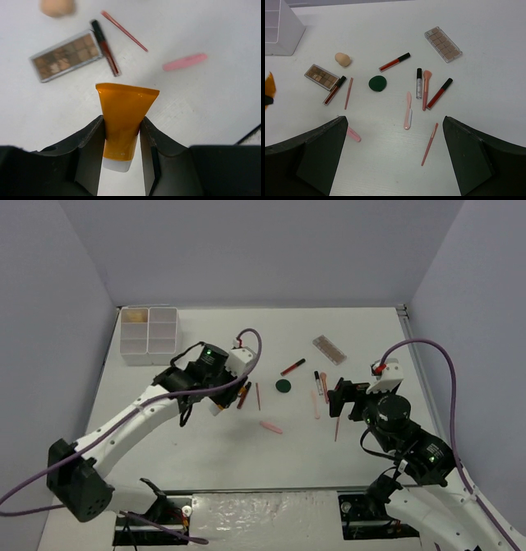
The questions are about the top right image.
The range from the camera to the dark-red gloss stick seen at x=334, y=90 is 0.48 m.
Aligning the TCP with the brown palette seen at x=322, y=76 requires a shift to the left.
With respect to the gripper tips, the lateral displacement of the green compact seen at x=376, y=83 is 0.05 m to the left.
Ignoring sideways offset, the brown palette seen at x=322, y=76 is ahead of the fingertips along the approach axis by 0.30 m.
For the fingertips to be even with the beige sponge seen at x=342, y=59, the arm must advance 0.33 m.
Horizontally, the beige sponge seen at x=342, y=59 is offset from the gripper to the left.
